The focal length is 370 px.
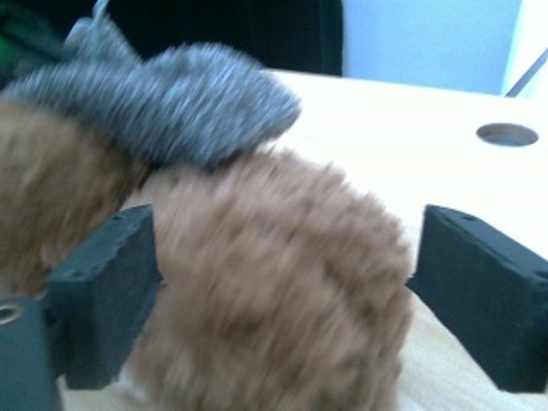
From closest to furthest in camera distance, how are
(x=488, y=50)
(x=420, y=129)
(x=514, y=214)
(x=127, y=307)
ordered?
(x=127, y=307)
(x=514, y=214)
(x=420, y=129)
(x=488, y=50)

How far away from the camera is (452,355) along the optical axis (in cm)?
19.6

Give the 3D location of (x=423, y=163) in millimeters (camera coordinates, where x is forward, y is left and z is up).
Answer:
(338, -133, 37)

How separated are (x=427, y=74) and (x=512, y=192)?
1621 millimetres

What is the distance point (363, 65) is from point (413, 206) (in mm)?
1717

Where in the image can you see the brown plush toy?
[269,283]

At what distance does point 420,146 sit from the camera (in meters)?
0.363

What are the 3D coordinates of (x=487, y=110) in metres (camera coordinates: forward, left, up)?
(0.404, -0.225, 0.101)

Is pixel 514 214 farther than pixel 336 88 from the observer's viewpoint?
No

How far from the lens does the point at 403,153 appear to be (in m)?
0.356

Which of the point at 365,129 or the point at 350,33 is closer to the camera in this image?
the point at 365,129

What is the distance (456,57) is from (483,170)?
155.0cm

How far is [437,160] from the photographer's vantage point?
340 mm

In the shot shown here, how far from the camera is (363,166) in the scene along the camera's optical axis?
347 mm

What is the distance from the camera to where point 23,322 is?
0.056 m

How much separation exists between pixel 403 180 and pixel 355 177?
4.0 centimetres

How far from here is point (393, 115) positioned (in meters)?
0.421

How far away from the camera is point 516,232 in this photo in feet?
0.853
